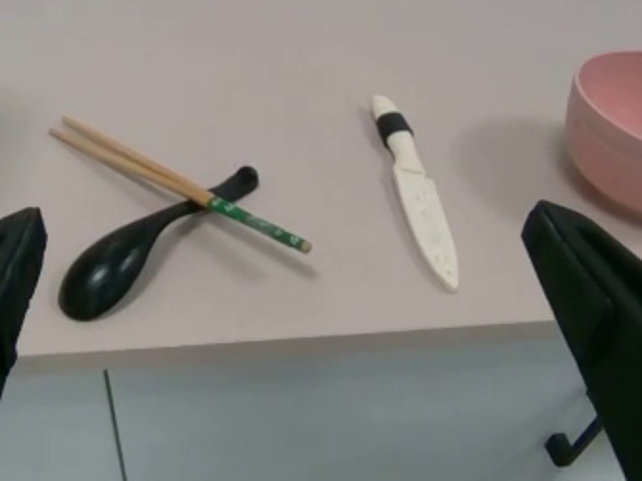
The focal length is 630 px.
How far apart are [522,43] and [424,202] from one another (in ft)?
1.062

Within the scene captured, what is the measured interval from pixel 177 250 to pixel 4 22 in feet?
1.212

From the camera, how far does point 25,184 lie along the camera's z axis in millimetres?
407

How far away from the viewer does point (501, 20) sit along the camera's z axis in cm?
71.8

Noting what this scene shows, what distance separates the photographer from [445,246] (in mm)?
408

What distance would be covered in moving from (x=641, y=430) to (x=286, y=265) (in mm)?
297

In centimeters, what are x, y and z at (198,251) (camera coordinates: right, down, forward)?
(-7.7, 0.7, 38.3)

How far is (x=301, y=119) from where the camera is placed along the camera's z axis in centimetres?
51.1

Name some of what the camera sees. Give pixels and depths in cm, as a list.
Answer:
- chopsticks [181,183]: 39.5 cm
- black spoon [137,255]: 34.2 cm

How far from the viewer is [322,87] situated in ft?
1.826

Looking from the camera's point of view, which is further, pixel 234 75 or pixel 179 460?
pixel 234 75

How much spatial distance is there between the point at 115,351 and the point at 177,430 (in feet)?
0.372

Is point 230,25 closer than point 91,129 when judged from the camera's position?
No

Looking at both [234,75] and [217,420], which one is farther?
[234,75]

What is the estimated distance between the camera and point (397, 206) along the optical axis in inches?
17.43

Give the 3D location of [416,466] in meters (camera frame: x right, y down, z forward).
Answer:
(0.077, 0.188, 0.526)

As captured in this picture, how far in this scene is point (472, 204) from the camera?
0.456m

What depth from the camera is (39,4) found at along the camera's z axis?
0.616 metres
